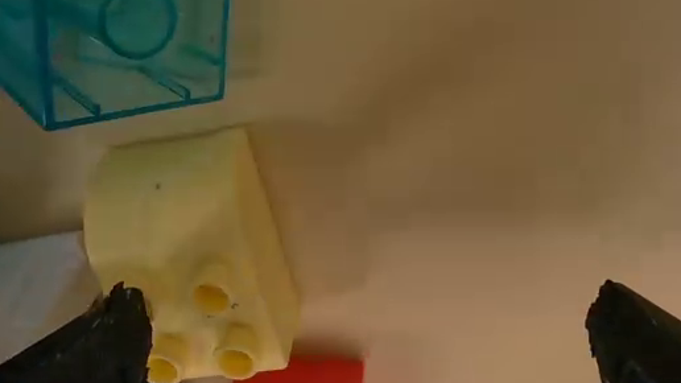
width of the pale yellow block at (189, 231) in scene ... 40 mm
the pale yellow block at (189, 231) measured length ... 56 mm
